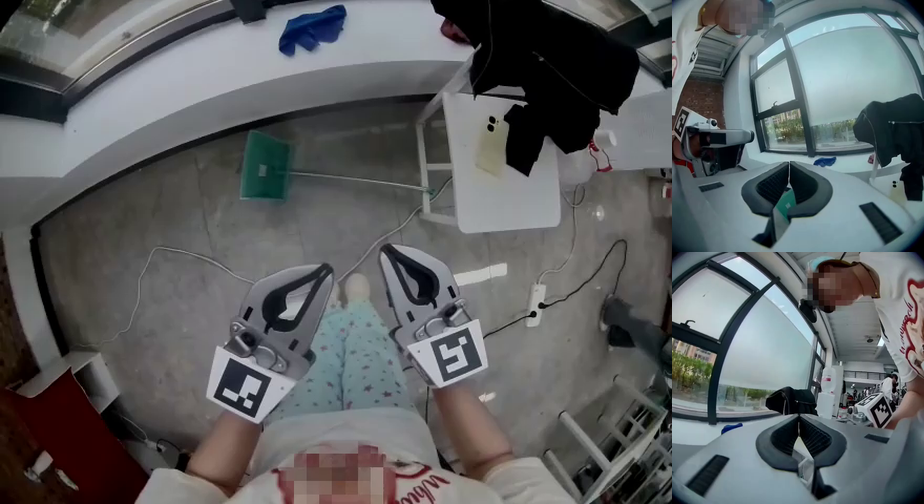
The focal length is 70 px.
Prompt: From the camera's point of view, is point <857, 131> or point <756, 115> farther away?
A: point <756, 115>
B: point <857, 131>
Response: A

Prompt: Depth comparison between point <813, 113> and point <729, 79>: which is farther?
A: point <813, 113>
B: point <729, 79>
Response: B

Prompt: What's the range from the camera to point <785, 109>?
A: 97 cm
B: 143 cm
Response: A

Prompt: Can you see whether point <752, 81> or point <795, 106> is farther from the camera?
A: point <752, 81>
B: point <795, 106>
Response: A

